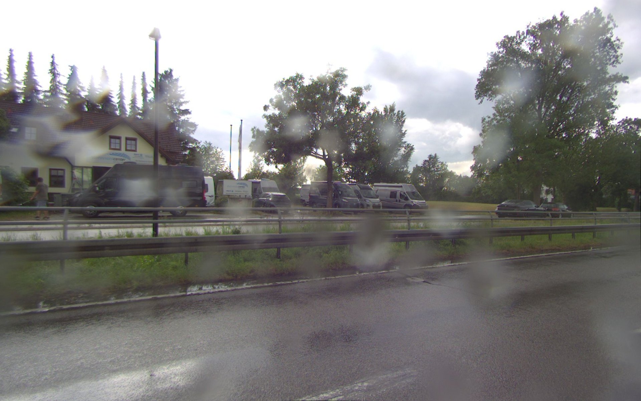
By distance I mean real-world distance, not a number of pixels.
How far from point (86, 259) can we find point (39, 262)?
0.76 m

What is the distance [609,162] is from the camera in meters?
51.9

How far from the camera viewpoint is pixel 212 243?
656 cm

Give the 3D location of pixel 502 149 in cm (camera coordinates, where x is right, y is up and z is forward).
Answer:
(2102, 601, 3842)

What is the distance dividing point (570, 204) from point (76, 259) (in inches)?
2618

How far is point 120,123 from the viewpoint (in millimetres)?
27450

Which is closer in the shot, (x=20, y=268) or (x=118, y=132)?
(x=20, y=268)

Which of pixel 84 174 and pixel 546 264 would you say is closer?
pixel 546 264

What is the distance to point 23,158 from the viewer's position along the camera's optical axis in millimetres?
24619

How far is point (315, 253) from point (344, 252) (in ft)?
2.34

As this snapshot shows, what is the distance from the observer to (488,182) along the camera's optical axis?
135 feet

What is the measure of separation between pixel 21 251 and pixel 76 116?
2990cm

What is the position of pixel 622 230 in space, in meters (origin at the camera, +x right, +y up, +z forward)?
(16.00, -1.40, 17.54)

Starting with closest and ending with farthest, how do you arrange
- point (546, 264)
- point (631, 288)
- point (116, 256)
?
point (631, 288), point (116, 256), point (546, 264)

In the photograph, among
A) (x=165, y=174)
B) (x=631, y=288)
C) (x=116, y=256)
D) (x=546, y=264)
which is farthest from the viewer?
(x=165, y=174)

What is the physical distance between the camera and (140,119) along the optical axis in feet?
106

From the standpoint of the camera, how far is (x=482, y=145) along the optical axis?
4409 cm

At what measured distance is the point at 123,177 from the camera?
16.6 metres

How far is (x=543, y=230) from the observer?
12.7 metres

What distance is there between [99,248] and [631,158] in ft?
216

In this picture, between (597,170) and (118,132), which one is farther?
(597,170)

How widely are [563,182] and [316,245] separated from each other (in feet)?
170

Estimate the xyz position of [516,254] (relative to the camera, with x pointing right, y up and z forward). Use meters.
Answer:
(5.70, -1.45, 9.69)
